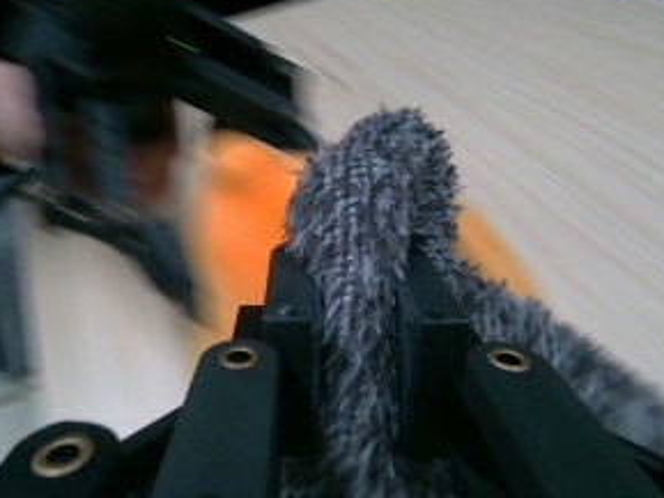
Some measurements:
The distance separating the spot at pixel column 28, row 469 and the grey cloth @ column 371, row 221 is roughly 6 centimetres.
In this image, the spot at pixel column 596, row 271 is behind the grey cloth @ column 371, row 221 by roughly 17 centimetres.
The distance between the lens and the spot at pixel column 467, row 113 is 37 centimetres.
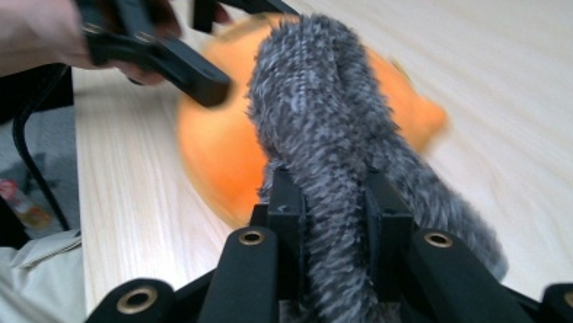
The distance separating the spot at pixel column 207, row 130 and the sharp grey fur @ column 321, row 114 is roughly 6 centimetres.
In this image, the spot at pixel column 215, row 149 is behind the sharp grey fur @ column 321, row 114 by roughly 3 centimetres.
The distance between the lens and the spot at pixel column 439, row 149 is 22 centimetres.
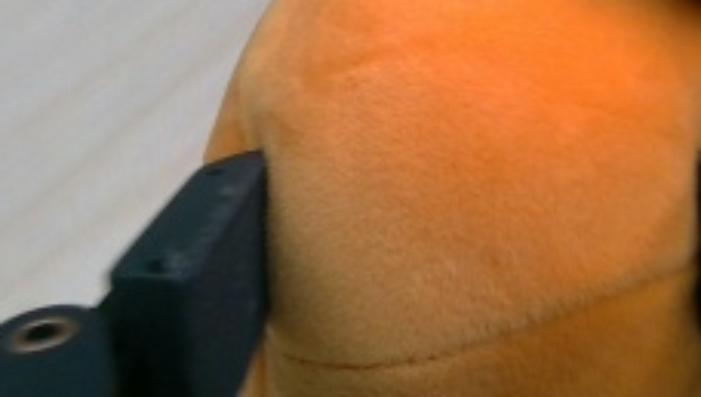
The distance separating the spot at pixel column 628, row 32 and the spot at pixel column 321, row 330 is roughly 5 centimetres.
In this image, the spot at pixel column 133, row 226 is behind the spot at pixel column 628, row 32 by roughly 13 centimetres.
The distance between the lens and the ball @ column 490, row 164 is 8 centimetres.
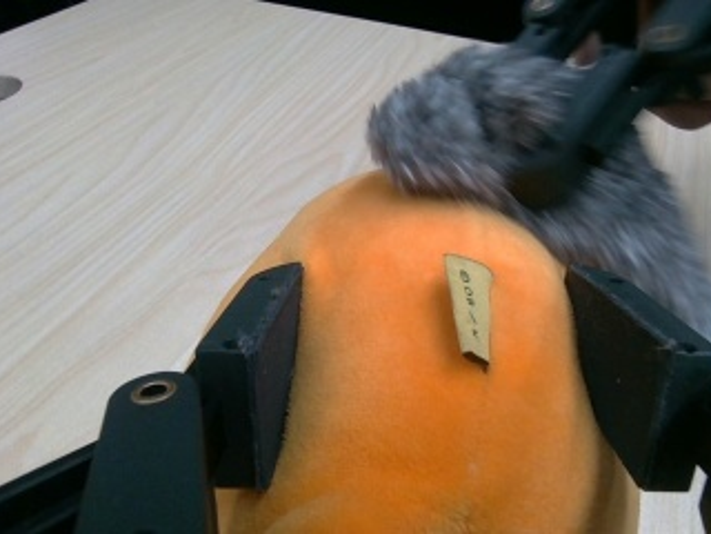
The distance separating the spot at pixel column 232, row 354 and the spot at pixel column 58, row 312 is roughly 20 centimetres.
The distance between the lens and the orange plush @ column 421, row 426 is 7 centimetres.
